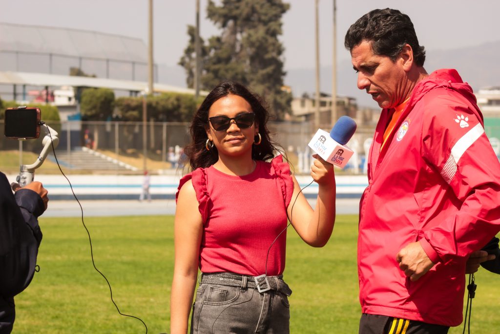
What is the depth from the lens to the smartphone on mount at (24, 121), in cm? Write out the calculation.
Edge pixels: (4, 122), (40, 122)
True size parallel to the image plane ~ 17.2 cm
Size in the image = 40 - 4 = 36 px
Focal length ~ 710 px
Distance from the camera = focal length * true size / size in the image = 710 * 17.2 / 36 = 339.2 cm
